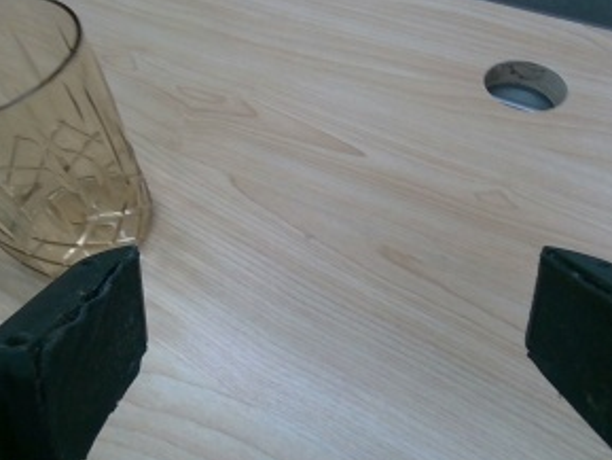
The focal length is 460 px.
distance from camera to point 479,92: 28.9 cm
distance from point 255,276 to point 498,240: 11.9 cm
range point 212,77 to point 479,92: 17.1 cm
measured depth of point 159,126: 27.9 cm
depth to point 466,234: 22.8 cm
